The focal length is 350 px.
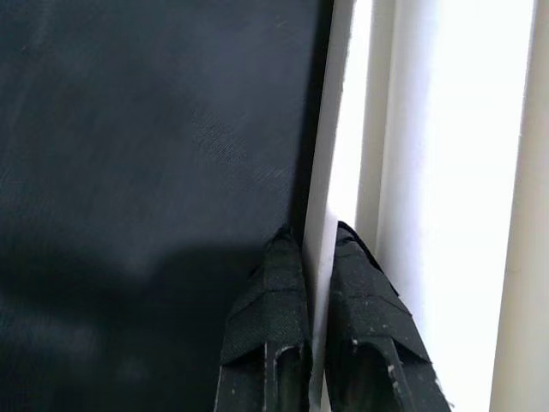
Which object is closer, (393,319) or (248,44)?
(393,319)

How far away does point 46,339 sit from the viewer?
10.7 centimetres

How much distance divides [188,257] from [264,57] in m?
0.081

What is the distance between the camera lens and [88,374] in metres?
0.107

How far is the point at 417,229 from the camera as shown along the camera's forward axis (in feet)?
0.313

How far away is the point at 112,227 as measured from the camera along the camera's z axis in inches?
4.47

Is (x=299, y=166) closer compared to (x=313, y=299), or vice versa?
(x=313, y=299)

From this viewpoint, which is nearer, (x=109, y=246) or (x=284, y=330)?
(x=284, y=330)

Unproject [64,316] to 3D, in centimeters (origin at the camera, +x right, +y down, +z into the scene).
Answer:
(-6.6, 3.5, 10.8)

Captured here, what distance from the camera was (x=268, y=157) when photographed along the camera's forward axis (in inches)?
5.01

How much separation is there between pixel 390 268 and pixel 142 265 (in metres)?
0.077

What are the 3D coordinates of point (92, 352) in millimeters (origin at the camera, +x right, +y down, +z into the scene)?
(-57, 46, 108)

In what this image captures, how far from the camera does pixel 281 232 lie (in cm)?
9.0

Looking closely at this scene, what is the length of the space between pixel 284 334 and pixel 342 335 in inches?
0.42

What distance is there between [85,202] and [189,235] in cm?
3.5

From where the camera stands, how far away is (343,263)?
0.240 ft

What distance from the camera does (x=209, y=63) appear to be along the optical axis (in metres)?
0.129

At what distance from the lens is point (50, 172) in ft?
0.368

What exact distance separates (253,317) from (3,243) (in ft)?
0.299

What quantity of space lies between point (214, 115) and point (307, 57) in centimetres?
4.4

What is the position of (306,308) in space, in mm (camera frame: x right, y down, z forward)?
(6, 20, 67)
